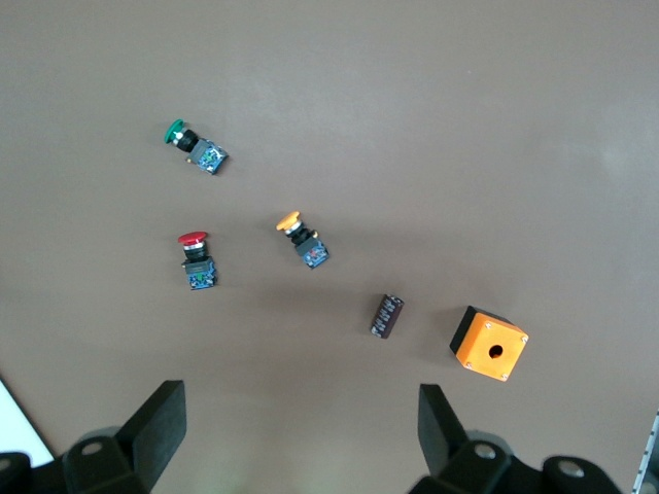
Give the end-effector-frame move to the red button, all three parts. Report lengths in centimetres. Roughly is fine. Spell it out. Left eighteen centimetres, up three centimetres and forward forty centimetres.
